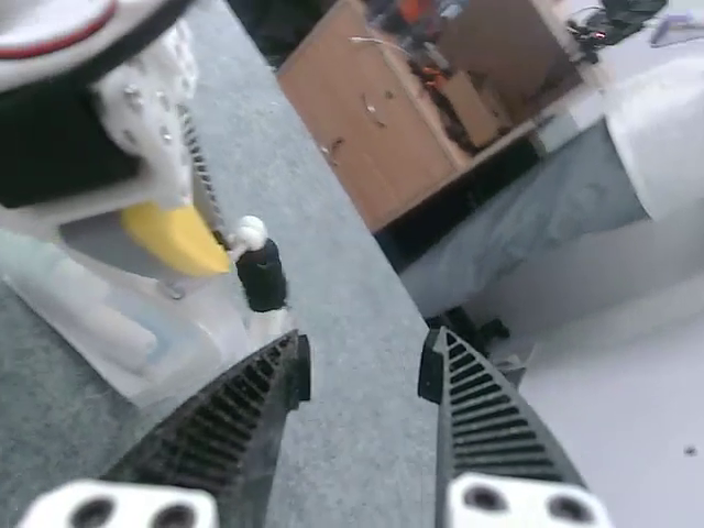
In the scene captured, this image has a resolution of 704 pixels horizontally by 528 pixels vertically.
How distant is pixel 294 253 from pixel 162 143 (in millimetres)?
397

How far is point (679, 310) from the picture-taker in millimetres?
1415

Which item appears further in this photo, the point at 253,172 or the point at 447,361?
the point at 253,172

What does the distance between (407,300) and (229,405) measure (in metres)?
0.509

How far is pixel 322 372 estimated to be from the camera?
0.464m

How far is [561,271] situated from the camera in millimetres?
1685

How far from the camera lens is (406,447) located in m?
0.494

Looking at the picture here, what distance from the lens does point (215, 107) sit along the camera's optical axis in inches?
20.42

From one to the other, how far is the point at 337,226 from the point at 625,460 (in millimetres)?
808

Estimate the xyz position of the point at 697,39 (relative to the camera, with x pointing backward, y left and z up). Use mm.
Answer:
(-1287, -912, 570)

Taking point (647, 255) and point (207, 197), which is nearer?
point (207, 197)

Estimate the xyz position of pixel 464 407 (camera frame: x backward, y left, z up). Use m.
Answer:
(-0.094, -0.022, -0.028)

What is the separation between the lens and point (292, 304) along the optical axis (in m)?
0.474

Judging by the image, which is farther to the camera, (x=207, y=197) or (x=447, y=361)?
(x=207, y=197)

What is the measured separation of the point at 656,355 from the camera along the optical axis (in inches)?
49.91

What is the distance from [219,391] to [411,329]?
1.611 feet

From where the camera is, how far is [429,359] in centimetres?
11.7
